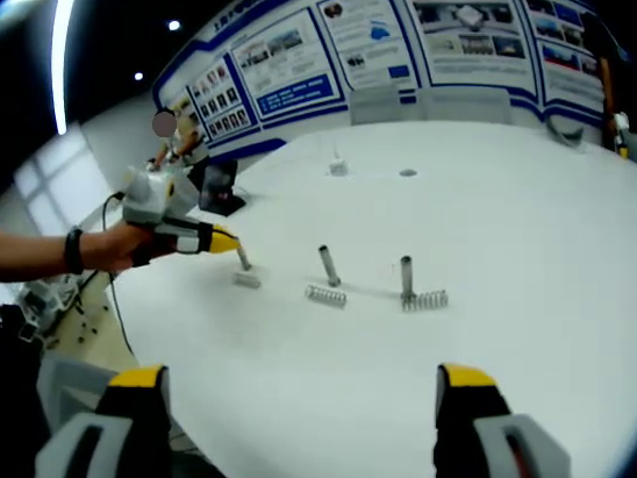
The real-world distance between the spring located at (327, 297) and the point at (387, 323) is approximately 84 mm.
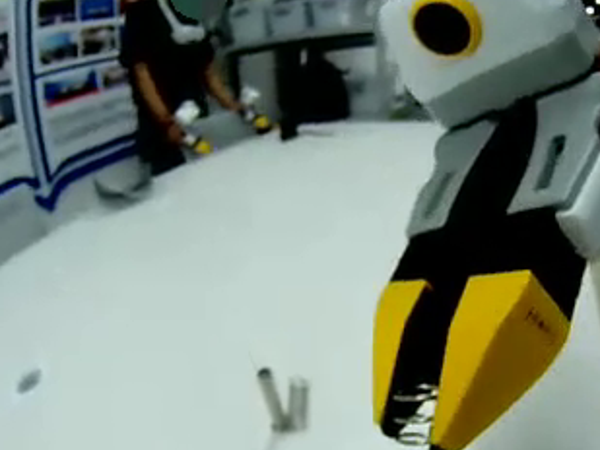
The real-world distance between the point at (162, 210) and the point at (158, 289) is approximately 405 mm.
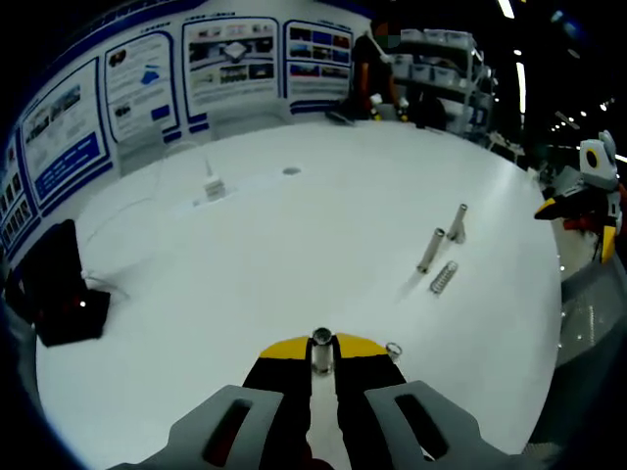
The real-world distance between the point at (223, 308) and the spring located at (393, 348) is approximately 164 mm.
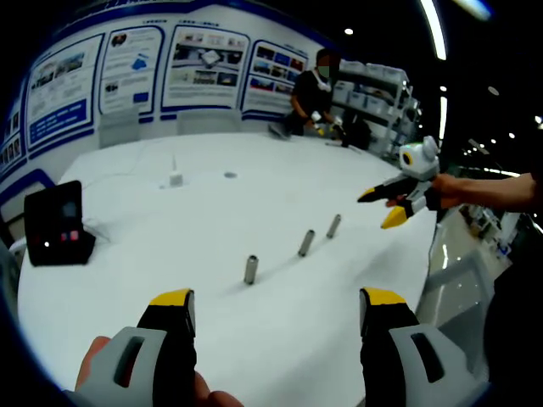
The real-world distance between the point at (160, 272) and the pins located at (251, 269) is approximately 147 mm.
